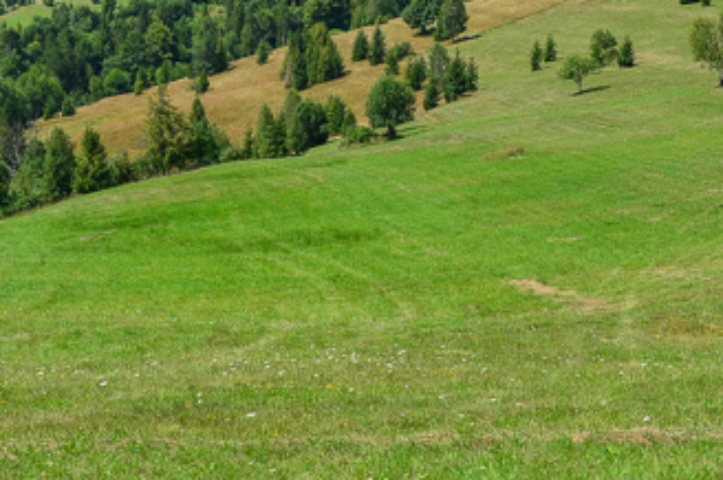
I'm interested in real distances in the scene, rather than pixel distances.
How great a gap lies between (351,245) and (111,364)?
36.3 metres

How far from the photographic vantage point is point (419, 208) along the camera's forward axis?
242 feet

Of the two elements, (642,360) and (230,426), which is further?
(642,360)

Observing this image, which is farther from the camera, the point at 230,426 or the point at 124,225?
the point at 124,225

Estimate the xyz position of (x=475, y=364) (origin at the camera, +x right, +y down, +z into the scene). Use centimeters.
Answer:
(348, 373, 2713)

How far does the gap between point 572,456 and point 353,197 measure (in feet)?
208

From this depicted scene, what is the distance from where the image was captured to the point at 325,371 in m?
26.6

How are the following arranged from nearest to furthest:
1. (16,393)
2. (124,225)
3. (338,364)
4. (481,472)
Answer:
(481,472), (16,393), (338,364), (124,225)

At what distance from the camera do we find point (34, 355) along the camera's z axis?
1275 inches

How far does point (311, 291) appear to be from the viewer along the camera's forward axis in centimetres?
5197

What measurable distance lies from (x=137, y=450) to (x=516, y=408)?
26.7 feet

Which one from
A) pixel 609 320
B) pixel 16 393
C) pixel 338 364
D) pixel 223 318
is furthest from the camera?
pixel 223 318

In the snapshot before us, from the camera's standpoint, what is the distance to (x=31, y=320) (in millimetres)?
40763

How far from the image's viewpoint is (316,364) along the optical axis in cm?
2816

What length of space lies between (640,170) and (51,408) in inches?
2541

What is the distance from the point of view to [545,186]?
250 feet

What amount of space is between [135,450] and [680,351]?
705 inches

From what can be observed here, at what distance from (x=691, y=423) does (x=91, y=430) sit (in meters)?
12.2

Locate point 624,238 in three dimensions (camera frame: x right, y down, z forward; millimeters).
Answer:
(17627, -88, 58860)

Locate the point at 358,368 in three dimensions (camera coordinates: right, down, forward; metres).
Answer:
(-0.03, 3.80, 27.01)

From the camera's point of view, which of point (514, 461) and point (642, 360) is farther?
point (642, 360)

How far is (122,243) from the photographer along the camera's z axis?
6543 cm

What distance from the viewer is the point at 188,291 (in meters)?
51.9
